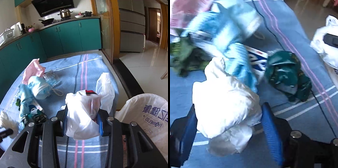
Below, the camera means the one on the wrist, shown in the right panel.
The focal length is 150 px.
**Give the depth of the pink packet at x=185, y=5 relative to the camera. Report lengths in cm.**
The depth is 20.5 cm.

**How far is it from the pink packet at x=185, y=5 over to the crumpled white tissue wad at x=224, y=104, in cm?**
~20.4 cm

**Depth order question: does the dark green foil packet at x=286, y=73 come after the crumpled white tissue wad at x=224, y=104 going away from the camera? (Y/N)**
Y

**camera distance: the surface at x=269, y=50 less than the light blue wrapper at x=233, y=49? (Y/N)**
N

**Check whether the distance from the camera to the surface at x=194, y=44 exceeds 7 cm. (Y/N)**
Y

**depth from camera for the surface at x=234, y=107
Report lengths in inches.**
It's 3.8 in away.

